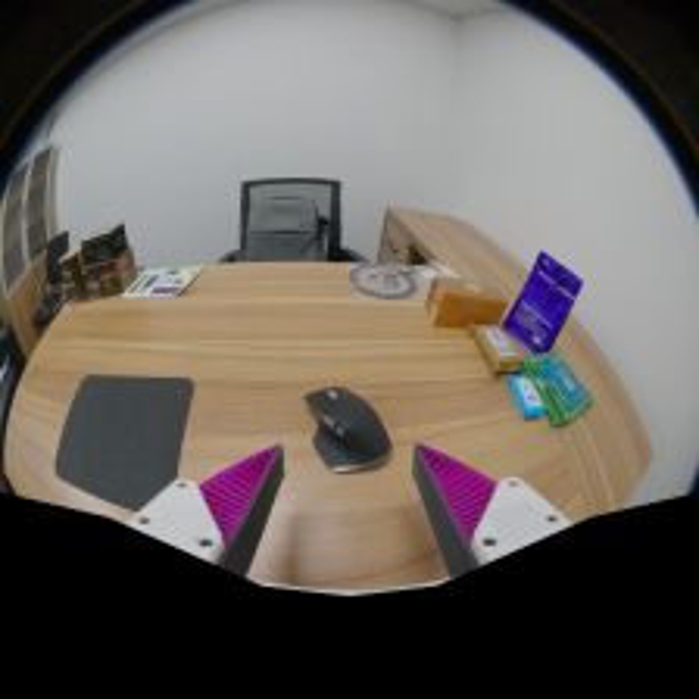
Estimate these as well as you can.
- how far away is the surface at [413, 145] from the camera in this shot
Report lengths in cm. Round it. Say it as you would aloud.
- one hundred thirty-one centimetres
- how far away is the surface at [419, 282] from the camera in this shot
Report lengths in cm. Round it. Say it as you would aloud.
- sixty-four centimetres
- how far away is the surface at [210, 248] from the camera in this shot
Report lengths in cm. Round it. Say it as you would aloud.
- one hundred fifty-nine centimetres
- how far away is the surface at [148, 301] from the camera in this shot
Report lengths in cm. Round it. Say it as you would aloud.
- forty-eight centimetres
- how far away is the surface at [491, 363] from the camera in this shot
Report lengths in cm. Round it. Say it as you would aloud.
- forty-two centimetres
- how far away is the surface at [410, 535] from the camera in this shot
Report lengths in cm. Round it. Say it as you would aloud.
- twenty-three centimetres
- How far away does the surface at [235, 145] sit from the point where this was shot? Report lengths in cm. Round it. Say it as you would aloud.
- one hundred seventeen centimetres
- If you stretched a string from the surface at [148, 301] straight to the surface at [210, 248], how long would it be? Report lengths in cm. Round it. Say it as you would aloud.
- one hundred thirty-five centimetres
